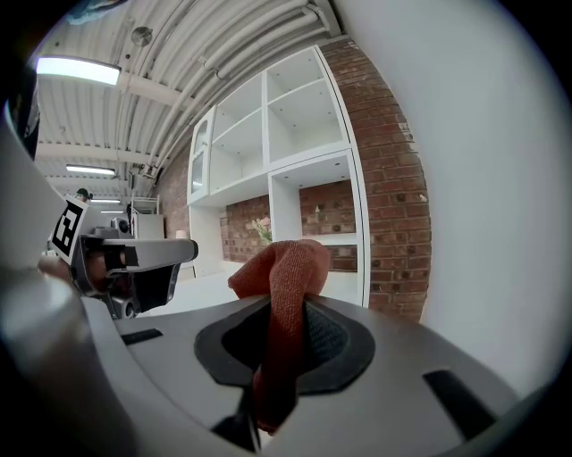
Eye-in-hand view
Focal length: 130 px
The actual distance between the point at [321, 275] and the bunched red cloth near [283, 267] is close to 1.4 inches.
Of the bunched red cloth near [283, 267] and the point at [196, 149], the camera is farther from the point at [196, 149].
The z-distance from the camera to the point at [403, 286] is 19.4 inches.
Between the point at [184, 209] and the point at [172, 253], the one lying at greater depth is the point at [184, 209].
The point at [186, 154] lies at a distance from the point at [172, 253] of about 92.8 inches.
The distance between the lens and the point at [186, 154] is 64.3 inches.
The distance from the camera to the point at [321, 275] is 4.4 inches.
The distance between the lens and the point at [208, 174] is 26.2 inches.
